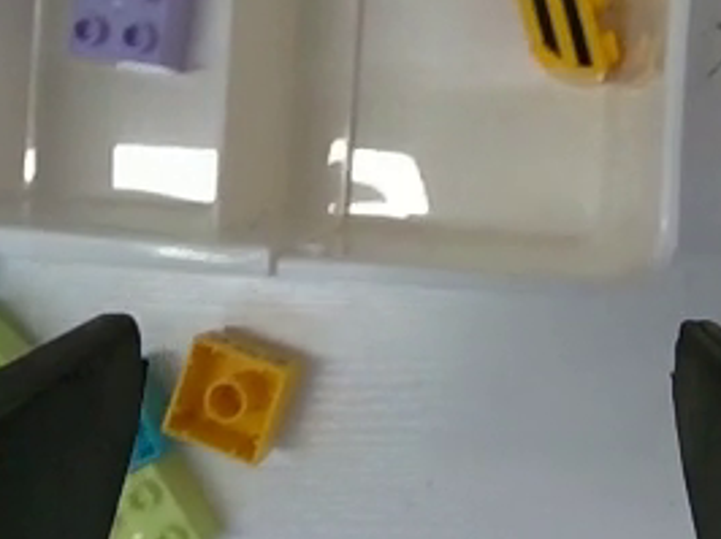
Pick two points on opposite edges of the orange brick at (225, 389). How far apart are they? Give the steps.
Physical span ~ 3.5 cm
Opposite edges: (181, 374), (289, 412)
Apparent span = sqrt((289 - 181)**2 + (412 - 374)**2) = 114 px
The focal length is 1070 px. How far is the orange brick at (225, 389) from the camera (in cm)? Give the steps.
Depth = focal length * physical span / apparent span = 1070 * 3.5 / 114 = 32.9 cm
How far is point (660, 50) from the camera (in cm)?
25.2
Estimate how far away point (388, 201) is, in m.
0.338
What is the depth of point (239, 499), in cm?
34.5
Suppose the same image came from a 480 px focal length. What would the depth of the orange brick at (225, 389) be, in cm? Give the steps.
Depth = focal length * physical span / apparent span = 480 * 3.5 / 114 = 14.7 cm
